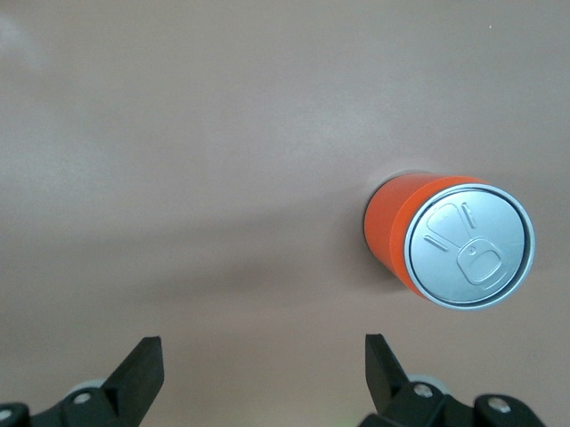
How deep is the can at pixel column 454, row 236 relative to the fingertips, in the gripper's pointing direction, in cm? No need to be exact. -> 27 cm
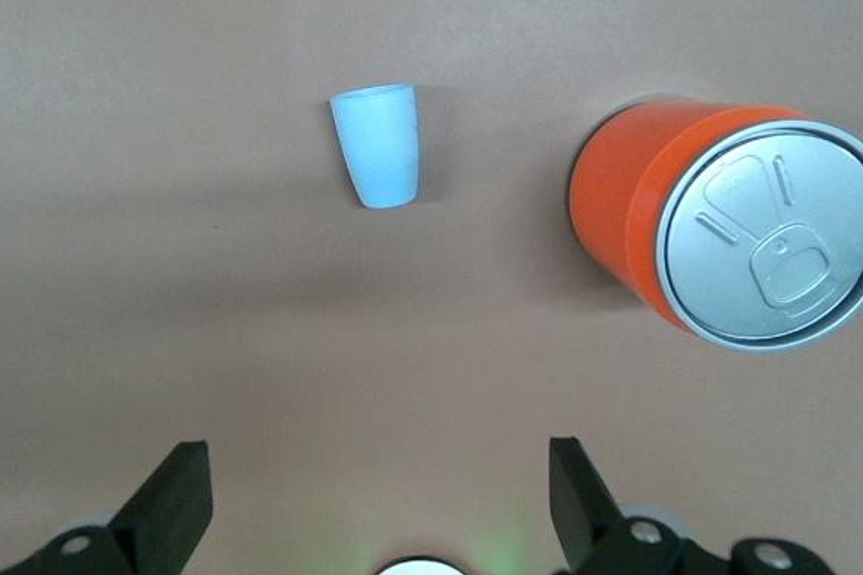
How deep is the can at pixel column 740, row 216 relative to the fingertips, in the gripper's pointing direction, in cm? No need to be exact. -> 23 cm
